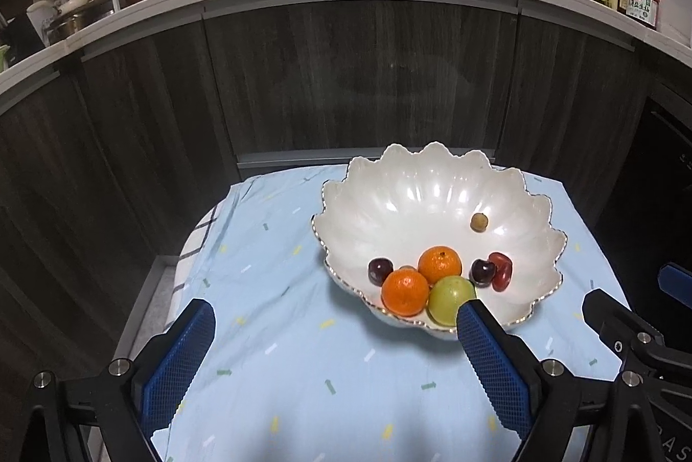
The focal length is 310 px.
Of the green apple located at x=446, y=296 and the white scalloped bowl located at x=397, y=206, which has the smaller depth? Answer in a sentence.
Weighing the green apple located at x=446, y=296 against the white scalloped bowl located at x=397, y=206 for camera distance, the nearer is the green apple.
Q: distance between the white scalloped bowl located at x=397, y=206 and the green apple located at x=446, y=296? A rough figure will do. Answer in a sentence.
In the real scene, the white scalloped bowl located at x=397, y=206 and the green apple located at x=446, y=296 are separated by 17 centimetres, point to point.
